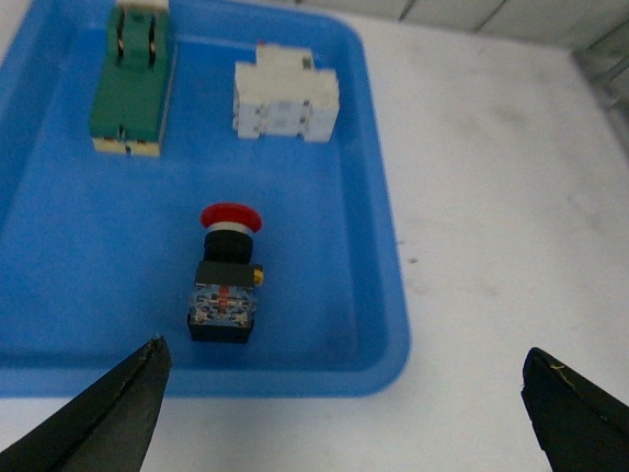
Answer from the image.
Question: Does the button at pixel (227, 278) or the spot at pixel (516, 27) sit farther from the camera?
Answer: The spot at pixel (516, 27)

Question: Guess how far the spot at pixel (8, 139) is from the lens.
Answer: 27.0cm

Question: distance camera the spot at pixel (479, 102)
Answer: 43.0cm

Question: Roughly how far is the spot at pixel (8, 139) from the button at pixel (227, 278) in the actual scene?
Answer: 17.2cm

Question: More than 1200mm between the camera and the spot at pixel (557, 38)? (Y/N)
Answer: N

